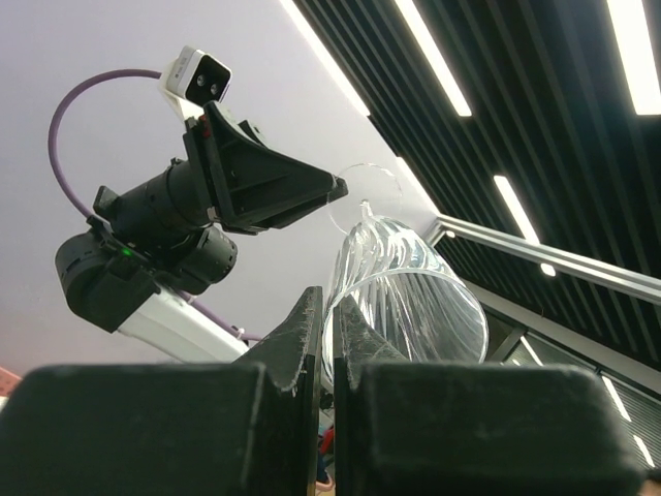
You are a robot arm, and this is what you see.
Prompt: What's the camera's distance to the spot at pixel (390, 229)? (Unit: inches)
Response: 7.7

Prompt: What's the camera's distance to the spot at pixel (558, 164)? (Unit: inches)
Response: 87.9

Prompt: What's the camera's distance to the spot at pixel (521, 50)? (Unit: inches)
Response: 74.3

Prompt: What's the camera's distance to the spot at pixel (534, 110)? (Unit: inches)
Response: 81.8

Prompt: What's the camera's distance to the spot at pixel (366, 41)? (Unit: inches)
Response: 108.1

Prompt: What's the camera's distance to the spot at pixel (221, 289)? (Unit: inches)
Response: 33.8

